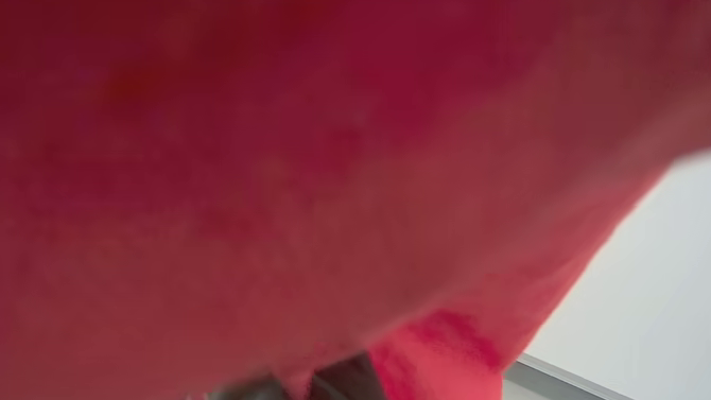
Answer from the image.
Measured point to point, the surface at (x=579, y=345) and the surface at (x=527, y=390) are fourteen centimetres apart.
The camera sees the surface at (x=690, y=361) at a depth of seventy-six centimetres.
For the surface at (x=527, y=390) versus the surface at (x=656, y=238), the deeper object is the surface at (x=527, y=390).
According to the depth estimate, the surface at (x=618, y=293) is seventy-nine centimetres from the camera.
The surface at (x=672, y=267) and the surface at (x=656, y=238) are five centimetres apart.
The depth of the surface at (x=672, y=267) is seventy-five centimetres.
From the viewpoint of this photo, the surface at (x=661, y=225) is seventy-four centimetres away.
